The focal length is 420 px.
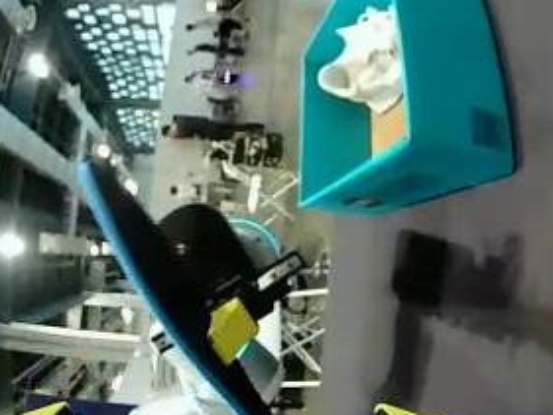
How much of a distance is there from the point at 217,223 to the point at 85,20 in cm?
784.1

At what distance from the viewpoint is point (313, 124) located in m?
0.739

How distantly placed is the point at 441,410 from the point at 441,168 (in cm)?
29.9

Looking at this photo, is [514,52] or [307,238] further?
[307,238]

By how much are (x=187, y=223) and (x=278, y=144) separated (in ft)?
15.065

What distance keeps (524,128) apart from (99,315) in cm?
728.6

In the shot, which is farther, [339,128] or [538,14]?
[339,128]

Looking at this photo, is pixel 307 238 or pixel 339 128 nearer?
pixel 339 128

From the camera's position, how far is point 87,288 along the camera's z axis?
22.123ft

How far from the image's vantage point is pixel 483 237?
1.444 feet

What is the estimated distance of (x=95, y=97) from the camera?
283.78 inches

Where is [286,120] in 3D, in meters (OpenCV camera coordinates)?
(0.126, -1.003, 4.735)

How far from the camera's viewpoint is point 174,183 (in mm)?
6610

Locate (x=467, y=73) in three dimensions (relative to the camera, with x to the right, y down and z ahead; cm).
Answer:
(20.6, -14.7, 39.6)

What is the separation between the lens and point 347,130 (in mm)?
752

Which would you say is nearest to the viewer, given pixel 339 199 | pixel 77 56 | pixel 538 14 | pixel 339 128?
pixel 538 14

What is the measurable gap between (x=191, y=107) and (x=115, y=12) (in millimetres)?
2316

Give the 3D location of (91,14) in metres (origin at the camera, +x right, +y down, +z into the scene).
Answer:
(-3.188, -3.623, 6.417)

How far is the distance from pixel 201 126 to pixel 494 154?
6.024 meters

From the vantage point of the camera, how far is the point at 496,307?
1.308 ft

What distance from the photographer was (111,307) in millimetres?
6619

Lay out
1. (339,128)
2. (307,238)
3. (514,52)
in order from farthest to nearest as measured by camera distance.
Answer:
1. (307,238)
2. (339,128)
3. (514,52)

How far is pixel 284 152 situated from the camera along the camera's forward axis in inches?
183.60
